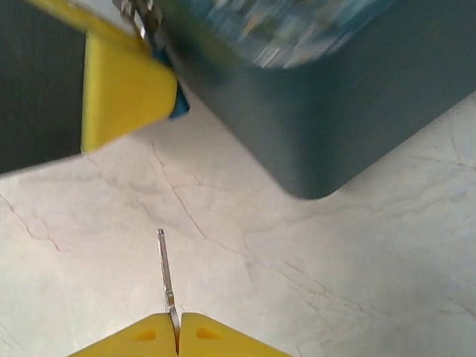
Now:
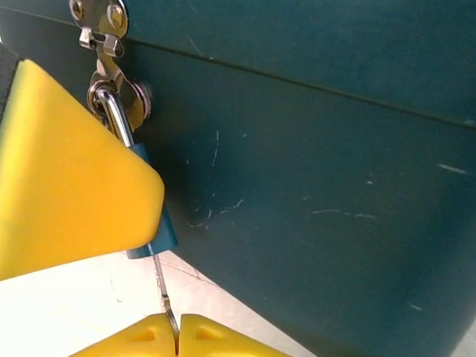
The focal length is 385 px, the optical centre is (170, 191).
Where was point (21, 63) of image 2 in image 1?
moved
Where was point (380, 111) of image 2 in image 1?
out of view
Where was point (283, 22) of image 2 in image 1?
out of view
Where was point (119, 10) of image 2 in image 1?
out of view
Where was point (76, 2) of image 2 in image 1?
out of view
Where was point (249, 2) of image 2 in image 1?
out of view
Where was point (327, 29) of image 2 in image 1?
out of view
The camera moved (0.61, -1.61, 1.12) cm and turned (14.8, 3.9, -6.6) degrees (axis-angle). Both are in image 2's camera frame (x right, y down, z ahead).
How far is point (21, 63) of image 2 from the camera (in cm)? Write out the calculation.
Same point in image 1: it moved, so can't triangulate
Estimated depth ≈ 5.6 cm
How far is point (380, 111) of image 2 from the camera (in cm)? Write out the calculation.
Same point in image 1: out of view, so can't triangulate
Estimated depth ≈ 5.5 cm
